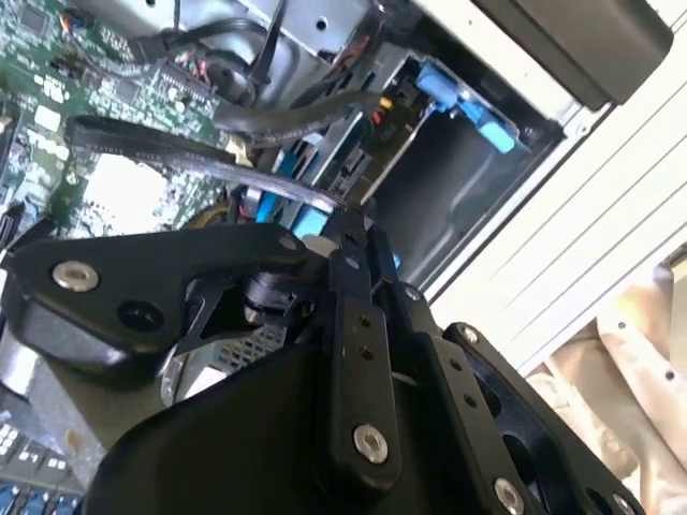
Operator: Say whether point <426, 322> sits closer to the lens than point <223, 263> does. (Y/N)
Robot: N
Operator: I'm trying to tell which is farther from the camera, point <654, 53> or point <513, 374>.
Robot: Point <654, 53>
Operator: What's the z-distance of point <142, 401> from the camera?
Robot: 2.6 inches
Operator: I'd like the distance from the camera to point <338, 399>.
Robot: 2.7 inches
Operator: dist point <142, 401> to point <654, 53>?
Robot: 7.4 inches
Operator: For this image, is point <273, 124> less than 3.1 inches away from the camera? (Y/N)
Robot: N
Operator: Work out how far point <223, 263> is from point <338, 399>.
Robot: 1.6 inches
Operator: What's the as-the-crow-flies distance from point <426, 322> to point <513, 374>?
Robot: 1.0 inches
